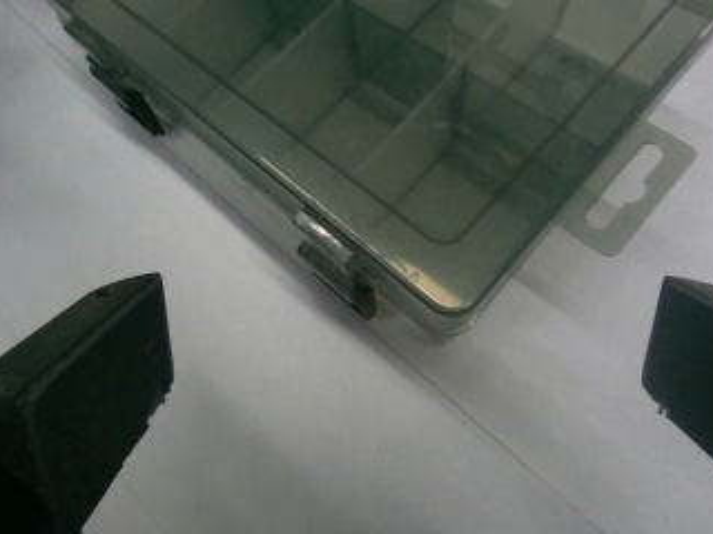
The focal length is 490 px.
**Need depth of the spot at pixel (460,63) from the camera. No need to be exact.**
The depth is 14 cm.

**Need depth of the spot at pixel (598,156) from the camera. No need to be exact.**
The depth is 13 cm.

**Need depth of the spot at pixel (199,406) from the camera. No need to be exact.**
The depth is 17 cm.

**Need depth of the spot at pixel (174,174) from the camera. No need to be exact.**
The depth is 20 cm.

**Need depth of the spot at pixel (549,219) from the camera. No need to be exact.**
The depth is 12 cm.

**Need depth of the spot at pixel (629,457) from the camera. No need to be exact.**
The depth is 14 cm.

